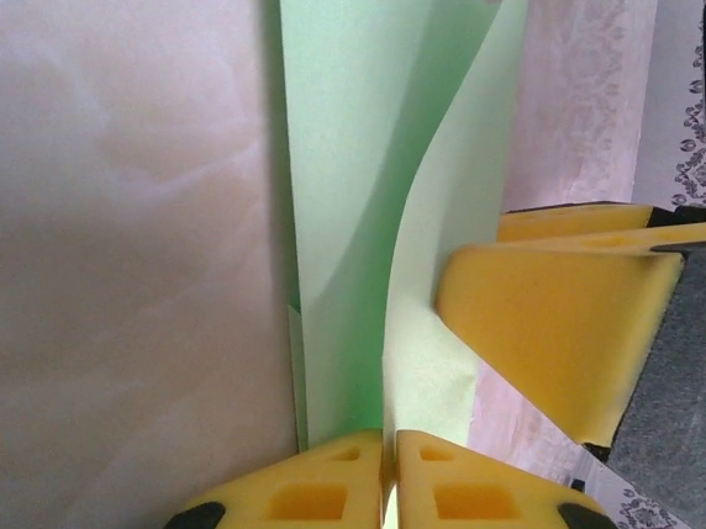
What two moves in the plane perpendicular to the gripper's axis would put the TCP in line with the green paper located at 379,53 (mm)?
left: 2, up: 70
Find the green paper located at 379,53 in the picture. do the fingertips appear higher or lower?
lower
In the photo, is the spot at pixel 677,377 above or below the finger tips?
above
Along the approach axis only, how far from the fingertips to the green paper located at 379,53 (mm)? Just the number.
25
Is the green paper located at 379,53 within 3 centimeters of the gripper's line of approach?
nope
